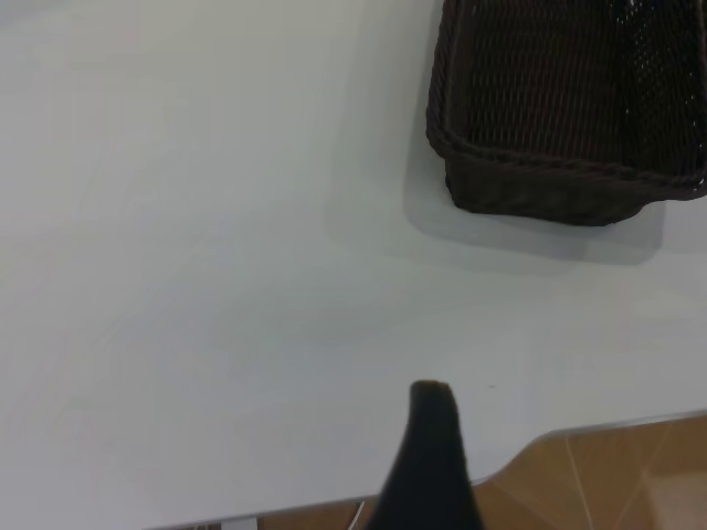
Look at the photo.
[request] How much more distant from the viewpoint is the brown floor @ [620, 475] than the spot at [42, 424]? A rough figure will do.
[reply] ~0.72 m.
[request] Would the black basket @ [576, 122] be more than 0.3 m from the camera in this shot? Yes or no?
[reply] Yes.
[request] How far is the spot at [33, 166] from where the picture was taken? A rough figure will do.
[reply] ~0.57 m.
